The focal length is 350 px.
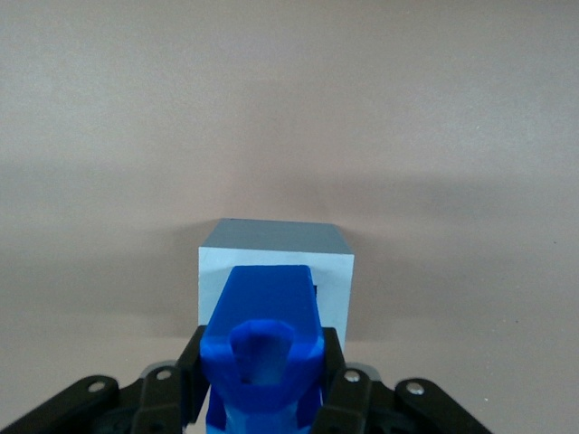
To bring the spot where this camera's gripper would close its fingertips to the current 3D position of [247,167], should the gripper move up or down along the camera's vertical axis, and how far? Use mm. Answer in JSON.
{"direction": "up", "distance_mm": 92}

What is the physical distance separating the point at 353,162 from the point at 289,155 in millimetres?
51

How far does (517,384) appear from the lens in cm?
32.3

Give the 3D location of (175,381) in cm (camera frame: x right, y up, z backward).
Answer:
(-3.6, -5.0, -10.5)

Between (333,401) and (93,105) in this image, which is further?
(93,105)

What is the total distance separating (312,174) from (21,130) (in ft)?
0.722

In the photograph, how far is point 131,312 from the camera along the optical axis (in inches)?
11.44

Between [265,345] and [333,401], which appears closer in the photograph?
[333,401]

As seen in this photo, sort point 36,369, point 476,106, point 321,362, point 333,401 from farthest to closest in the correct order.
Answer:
point 36,369
point 476,106
point 321,362
point 333,401

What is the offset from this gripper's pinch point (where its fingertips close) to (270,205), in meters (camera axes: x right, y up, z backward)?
(-0.008, 0.063, -0.123)

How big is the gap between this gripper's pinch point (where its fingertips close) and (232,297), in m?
0.025

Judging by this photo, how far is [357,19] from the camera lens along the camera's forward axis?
0.252 m

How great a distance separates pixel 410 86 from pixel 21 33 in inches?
11.11

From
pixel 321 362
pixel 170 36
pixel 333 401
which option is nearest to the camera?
pixel 333 401

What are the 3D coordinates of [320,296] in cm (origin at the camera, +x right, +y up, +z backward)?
(1.6, -4.8, -21.1)

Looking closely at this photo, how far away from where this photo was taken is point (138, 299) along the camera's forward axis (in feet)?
0.946

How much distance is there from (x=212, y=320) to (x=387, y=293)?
0.195 meters

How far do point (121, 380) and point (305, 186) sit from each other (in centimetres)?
23.3

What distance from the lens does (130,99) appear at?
0.256m

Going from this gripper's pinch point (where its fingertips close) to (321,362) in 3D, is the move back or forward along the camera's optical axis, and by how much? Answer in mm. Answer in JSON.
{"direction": "back", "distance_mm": 27}

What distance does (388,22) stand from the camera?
0.254 m

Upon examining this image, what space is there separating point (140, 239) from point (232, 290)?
0.145 m

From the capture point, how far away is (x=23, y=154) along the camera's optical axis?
0.853ft

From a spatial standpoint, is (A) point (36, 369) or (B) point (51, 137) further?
(A) point (36, 369)

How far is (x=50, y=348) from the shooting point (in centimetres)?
29.4

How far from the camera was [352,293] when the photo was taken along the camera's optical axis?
0.972 ft

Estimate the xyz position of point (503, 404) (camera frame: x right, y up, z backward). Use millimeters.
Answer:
(199, -178, -327)
